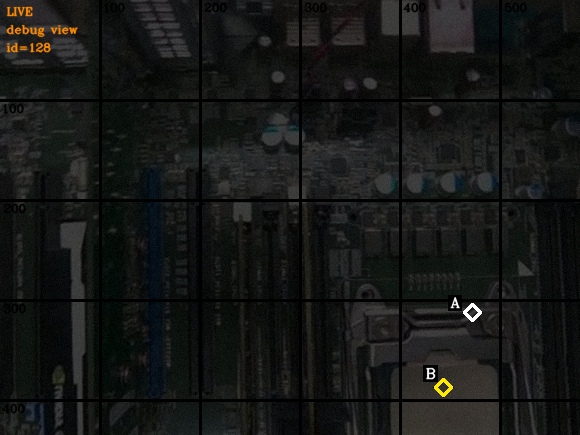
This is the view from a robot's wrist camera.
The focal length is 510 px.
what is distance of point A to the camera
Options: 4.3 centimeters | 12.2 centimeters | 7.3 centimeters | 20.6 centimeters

20.6 centimeters

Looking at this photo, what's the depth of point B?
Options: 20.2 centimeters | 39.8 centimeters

20.2 centimeters

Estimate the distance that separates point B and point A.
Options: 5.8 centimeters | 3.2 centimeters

3.2 centimeters

